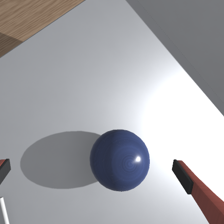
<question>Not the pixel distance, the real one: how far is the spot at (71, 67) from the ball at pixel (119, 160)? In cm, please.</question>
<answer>13.6 centimeters</answer>
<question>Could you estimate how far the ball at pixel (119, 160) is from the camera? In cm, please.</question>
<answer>17.2 centimeters</answer>
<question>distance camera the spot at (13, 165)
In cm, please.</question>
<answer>20.4 centimeters</answer>
